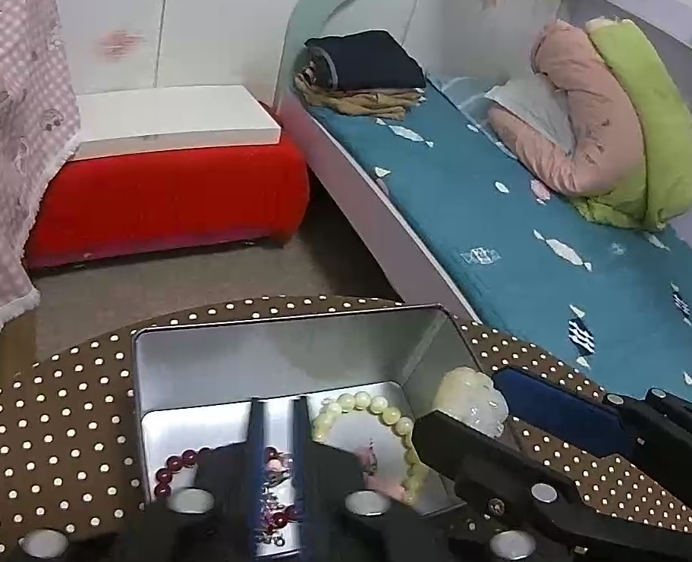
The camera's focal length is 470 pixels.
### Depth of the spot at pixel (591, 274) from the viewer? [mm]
993mm

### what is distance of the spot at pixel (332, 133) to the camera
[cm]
116.1cm

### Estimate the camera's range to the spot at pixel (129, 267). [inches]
46.4in

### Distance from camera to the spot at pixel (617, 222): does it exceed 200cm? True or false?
false

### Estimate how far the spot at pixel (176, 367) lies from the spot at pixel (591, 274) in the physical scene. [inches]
40.8in

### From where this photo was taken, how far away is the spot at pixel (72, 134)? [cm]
89.2cm

